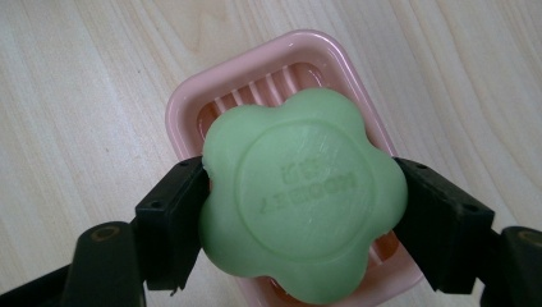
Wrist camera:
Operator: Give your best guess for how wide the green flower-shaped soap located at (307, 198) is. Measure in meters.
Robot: 0.057 m
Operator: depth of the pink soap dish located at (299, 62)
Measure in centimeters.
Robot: 12.4 cm
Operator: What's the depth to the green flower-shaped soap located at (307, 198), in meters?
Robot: 0.071 m
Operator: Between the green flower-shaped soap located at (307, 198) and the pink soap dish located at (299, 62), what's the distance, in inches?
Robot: 2.9 in
